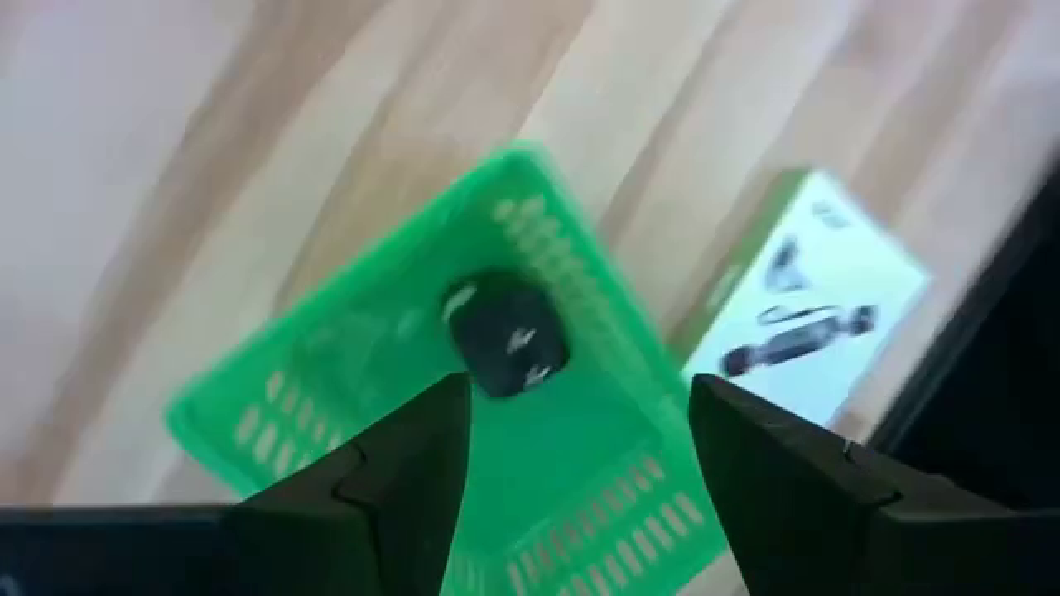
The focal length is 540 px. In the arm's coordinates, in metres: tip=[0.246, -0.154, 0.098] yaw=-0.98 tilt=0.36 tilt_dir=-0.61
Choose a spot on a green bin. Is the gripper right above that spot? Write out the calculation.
Green bin: pixel (332, 381)
Where the gripper would land: (495, 318)
Offset right in the picture ≈ -0.053 m
Offset up in the picture ≈ -0.028 m
Picture right, in the arm's axes = (cos(yaw), sin(yaw)) = (cos(-0.98), sin(-0.98)) = (0.557, -0.830)
Picture up, in the arm's axes = (-sin(yaw), cos(yaw)) = (0.830, 0.557)
Move = offset right × picture right + offset up × picture up = -0.053 × (0.557, -0.830) + (-0.028) × (0.830, 0.557) = (-0.053, 0.028) m
Goal = tip + move = (0.246, -0.154) + (-0.053, 0.028) = (0.193, -0.126) m
Distance to move = √((-0.053)² + 0.028²) = 0.060 m
Lined up (within 0.02 m)? 0.060 ≥ 0.02, so no
